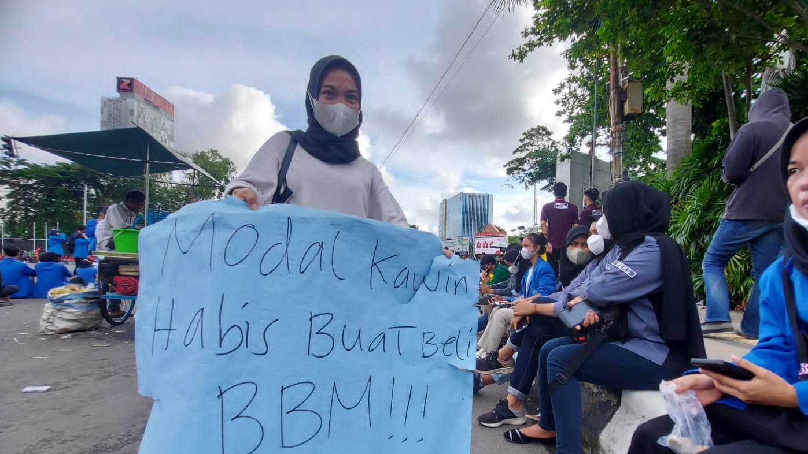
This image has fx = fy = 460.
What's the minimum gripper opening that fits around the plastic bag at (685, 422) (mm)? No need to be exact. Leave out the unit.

103

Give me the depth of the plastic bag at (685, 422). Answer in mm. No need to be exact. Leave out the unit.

892

